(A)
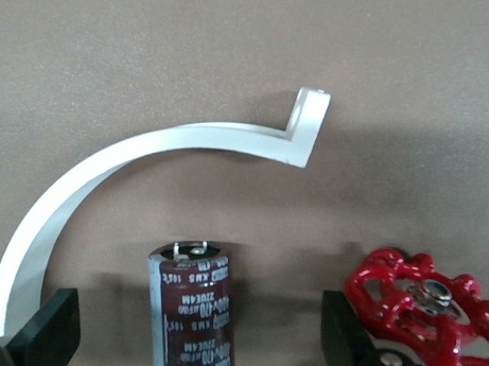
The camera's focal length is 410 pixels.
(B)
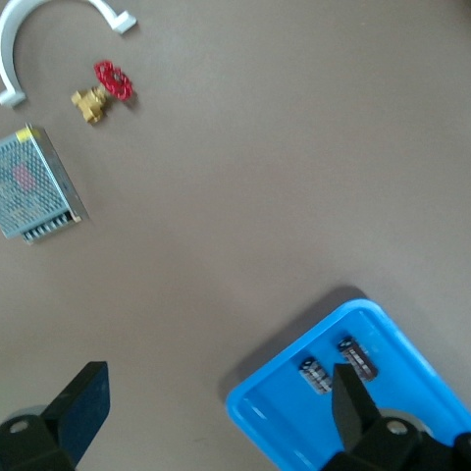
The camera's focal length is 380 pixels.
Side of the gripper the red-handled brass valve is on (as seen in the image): left
